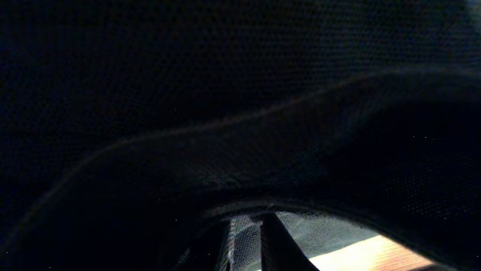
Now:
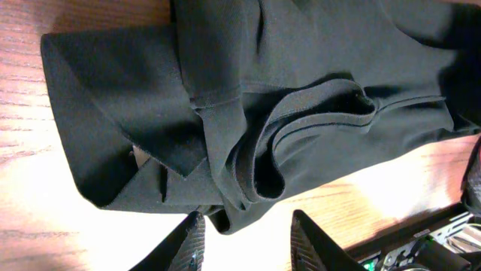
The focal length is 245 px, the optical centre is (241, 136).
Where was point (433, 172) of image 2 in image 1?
out of view
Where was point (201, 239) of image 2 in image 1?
moved
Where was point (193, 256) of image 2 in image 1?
on the gripper
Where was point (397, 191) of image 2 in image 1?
out of view
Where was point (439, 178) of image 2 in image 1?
out of view
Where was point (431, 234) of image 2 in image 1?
out of view
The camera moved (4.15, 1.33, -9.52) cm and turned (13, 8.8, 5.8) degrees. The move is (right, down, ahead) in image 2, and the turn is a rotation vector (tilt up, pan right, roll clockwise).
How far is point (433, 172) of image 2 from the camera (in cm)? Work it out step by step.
In image 1: out of view, so can't triangulate
Depth ≈ 41.2 cm
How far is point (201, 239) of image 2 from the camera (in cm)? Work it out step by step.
In image 1: it moved, so can't triangulate
Depth ≈ 9.7 cm
